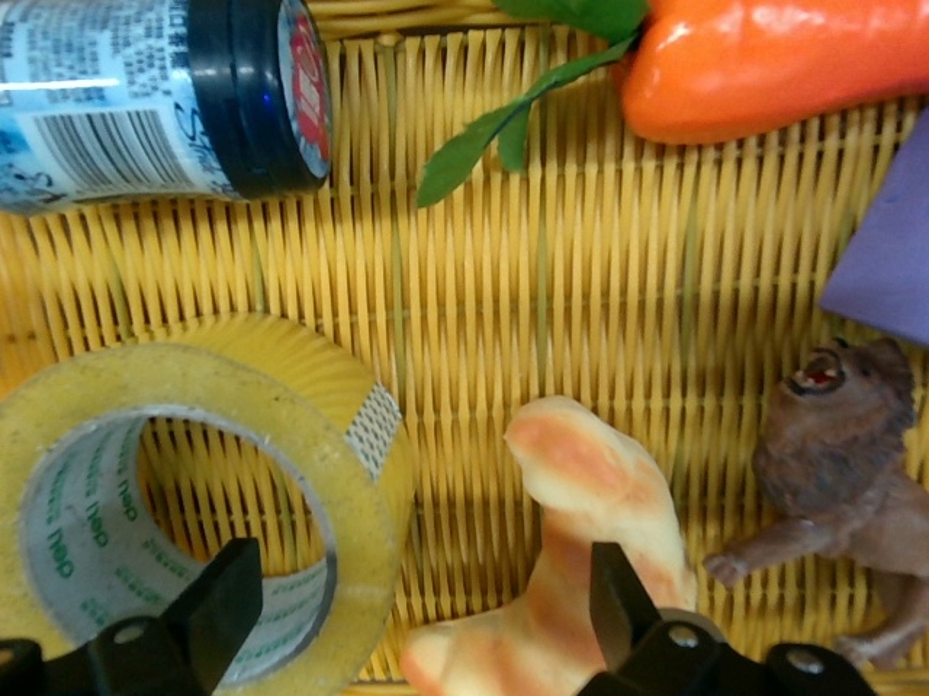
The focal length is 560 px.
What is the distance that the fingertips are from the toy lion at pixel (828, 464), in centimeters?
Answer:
Roughly 11.2 cm.
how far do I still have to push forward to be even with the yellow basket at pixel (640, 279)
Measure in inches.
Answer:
Roughly 0.6 in.
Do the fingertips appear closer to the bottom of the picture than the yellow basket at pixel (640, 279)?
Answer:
Yes.
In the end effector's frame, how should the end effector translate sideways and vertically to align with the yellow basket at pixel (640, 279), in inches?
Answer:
2.5 in to the right / 3.2 in up.
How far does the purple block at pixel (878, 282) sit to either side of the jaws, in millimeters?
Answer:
118 mm to the right.
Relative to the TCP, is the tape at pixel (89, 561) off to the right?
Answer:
No.
